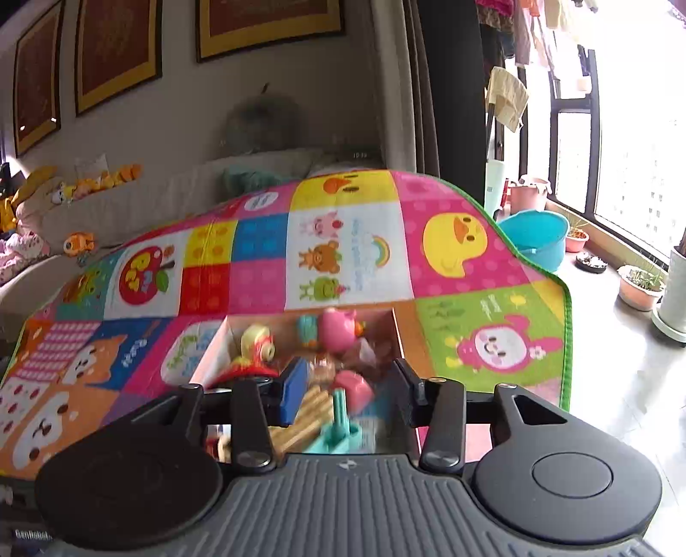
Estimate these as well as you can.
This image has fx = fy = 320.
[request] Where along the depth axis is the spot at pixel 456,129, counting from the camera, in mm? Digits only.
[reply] 920
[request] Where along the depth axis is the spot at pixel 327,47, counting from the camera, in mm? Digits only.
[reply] 1075
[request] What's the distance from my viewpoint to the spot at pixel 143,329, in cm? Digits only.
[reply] 46.0
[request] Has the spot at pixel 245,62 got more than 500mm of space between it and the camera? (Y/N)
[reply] Y
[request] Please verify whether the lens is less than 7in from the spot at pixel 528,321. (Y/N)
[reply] N
